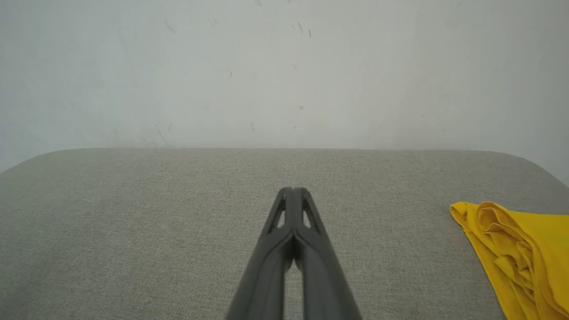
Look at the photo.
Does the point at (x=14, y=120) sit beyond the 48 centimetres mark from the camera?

Yep

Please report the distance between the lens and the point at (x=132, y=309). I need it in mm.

I'd say 232 millimetres.

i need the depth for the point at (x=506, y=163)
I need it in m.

Looks like 0.40 metres.

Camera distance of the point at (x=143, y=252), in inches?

11 inches.

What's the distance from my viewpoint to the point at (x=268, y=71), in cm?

It's roughly 56 centimetres from the lens.

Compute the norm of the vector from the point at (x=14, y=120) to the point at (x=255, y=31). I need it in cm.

Just about 85 centimetres.

